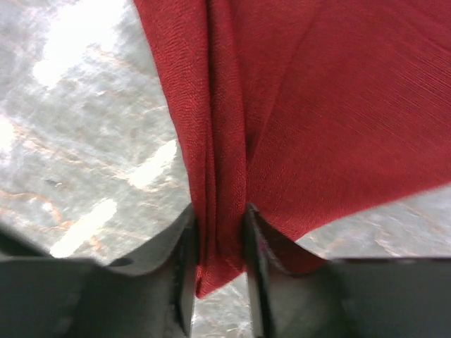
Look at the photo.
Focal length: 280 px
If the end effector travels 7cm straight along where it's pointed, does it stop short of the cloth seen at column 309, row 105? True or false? False.
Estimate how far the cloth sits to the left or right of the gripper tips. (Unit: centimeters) 4.7cm right.
